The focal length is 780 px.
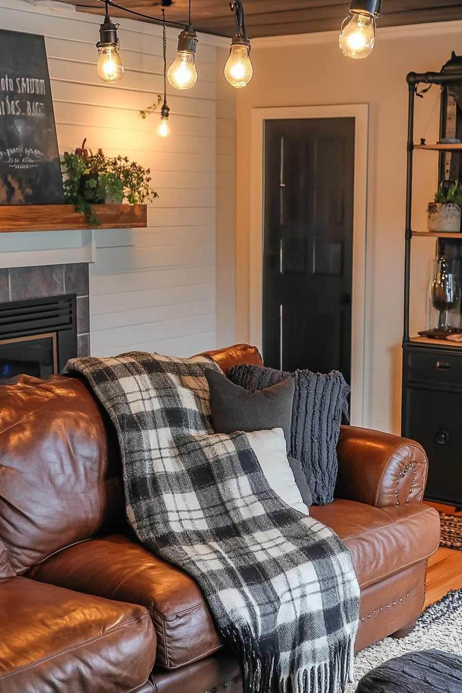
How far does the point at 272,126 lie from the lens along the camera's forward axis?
535 centimetres

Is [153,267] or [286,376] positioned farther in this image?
[153,267]

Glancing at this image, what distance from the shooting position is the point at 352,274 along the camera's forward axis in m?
5.11

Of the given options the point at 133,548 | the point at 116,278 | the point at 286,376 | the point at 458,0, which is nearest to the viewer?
the point at 133,548

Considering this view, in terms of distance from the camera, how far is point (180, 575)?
7.17 ft

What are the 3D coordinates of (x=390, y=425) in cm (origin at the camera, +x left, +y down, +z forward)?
(-104, 51, 507)

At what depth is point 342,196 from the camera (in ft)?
16.8

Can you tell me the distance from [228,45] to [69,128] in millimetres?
1567

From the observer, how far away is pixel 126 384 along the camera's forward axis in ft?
8.79

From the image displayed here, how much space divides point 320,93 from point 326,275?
1195mm

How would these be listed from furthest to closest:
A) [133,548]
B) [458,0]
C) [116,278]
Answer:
[116,278]
[458,0]
[133,548]

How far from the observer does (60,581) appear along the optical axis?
2256mm

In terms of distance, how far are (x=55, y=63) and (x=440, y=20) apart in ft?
7.32

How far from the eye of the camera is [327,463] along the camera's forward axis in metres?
2.87

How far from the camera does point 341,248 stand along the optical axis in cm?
516

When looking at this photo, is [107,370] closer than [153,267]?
Yes

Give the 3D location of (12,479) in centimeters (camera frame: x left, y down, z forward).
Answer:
(65, 40, 232)

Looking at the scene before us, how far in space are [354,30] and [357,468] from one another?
152 cm

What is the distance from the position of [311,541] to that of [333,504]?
0.43 metres

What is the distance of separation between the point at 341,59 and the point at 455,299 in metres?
1.76

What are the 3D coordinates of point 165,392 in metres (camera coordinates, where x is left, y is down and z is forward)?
(0.23, 0.16, 2.75)

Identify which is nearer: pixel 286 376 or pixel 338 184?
pixel 286 376

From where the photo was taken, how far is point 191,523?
247cm
